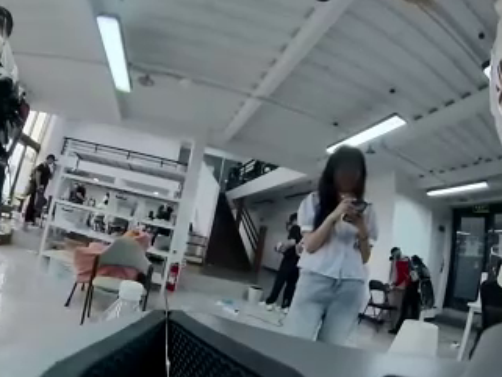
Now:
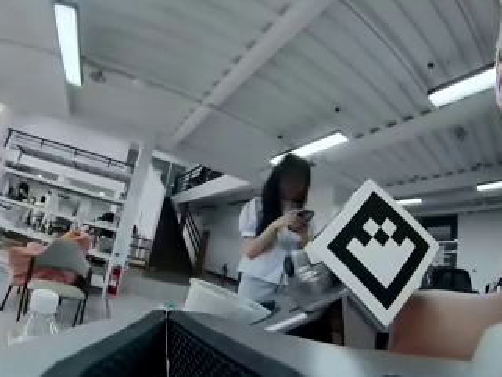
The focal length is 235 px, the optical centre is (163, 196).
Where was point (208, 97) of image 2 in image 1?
[257, 90]
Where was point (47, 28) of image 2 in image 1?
[92, 40]
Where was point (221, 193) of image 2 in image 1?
[277, 186]
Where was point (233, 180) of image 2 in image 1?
[289, 173]
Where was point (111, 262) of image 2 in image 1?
[169, 259]
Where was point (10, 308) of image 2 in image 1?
[75, 304]
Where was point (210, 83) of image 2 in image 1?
[257, 75]
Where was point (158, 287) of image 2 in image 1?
[214, 283]
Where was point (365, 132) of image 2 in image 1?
[423, 113]
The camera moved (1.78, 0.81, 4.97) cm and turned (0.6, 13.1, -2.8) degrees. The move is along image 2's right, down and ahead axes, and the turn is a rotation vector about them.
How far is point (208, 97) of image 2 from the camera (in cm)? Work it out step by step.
In image 1: (257, 90)
Lens distortion: too large to triangulate
Depth by eye ≈ 284.2 cm
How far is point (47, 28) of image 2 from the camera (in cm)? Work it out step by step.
In image 1: (92, 40)
Lens distortion: too large to triangulate
Depth by eye ≈ 216.5 cm
